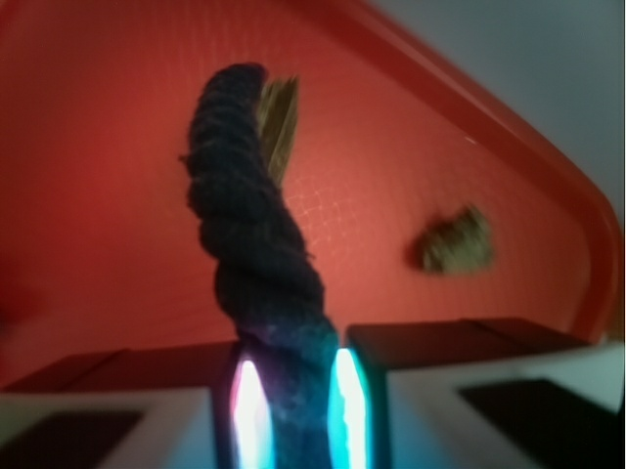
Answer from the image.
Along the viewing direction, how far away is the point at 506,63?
7.3 inches
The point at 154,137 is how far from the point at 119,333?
3.8 inches
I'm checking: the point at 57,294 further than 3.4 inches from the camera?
yep
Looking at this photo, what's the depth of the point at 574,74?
7.8 inches
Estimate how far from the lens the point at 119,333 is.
6.0 inches
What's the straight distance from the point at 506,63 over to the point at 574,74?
2.5 inches
